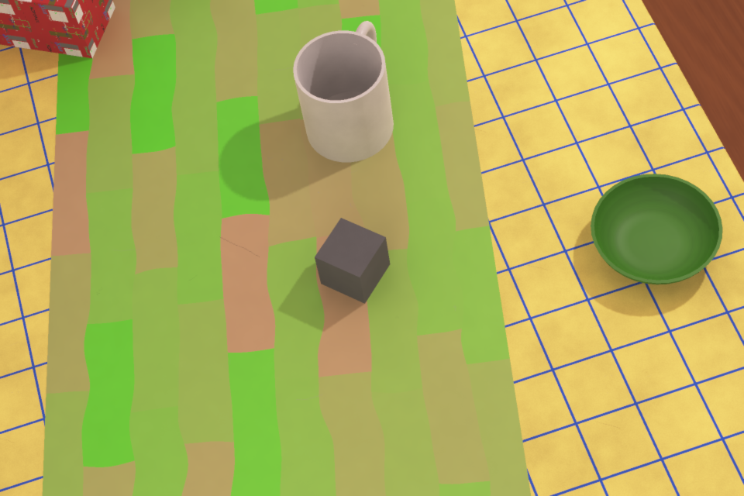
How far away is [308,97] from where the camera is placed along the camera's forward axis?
4.211 ft

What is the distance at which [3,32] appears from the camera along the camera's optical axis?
1445mm

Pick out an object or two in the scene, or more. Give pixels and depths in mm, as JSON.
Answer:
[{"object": "cube", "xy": [353, 260], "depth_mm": 1241}, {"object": "bowl", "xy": [656, 229], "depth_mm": 1277}]

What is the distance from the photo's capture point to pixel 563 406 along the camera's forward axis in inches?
47.27

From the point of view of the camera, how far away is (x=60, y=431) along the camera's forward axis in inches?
48.48

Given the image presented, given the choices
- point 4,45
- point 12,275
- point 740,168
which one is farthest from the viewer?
point 740,168

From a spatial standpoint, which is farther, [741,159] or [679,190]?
[741,159]

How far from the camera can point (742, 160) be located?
2.120 metres

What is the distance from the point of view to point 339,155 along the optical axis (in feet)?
4.404

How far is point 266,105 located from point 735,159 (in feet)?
3.151

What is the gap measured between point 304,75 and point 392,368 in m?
0.286

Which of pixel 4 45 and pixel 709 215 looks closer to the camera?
pixel 709 215

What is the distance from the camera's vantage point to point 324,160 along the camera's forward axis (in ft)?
4.443

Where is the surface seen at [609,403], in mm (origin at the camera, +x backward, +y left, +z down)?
(-1198, -194, 127)

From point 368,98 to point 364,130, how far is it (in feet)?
0.134

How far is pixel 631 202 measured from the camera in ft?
4.220

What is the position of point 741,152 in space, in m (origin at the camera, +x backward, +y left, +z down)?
(-2.128, -0.536, -0.139)

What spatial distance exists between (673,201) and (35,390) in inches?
22.70
